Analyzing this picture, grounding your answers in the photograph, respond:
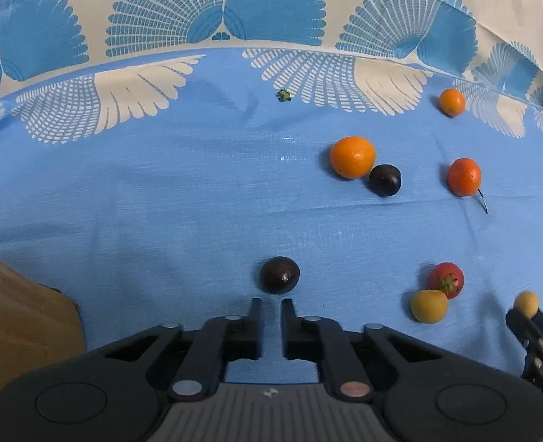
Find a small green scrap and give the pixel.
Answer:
(283,94)

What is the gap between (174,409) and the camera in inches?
1.92

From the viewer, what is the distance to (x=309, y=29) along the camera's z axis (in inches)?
12.02

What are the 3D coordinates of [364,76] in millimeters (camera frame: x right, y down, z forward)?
(112, -176, 301)

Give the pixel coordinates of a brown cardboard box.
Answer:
[16,325]

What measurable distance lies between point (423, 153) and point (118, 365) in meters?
0.302

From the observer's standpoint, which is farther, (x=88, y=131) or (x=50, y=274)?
(x=88, y=131)

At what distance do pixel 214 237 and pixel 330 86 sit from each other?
0.213 metres

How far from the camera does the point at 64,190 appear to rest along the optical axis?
0.647 ft

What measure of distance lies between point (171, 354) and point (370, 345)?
64 millimetres

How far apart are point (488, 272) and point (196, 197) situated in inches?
10.36

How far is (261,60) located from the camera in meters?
0.272

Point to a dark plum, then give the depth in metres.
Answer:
[279, 275], 0.172 metres

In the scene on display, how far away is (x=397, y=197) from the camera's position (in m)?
0.229

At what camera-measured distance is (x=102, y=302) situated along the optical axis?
16.3 centimetres

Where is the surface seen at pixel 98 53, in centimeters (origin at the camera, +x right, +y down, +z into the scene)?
(-20.6, -20.3, 25.1)

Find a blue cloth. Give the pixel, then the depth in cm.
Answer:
[166,210], 19.9 cm

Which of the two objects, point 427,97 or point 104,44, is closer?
point 104,44

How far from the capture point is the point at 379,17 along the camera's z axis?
0.299 m

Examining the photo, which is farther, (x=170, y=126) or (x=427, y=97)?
(x=427, y=97)

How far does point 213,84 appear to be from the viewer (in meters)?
0.253
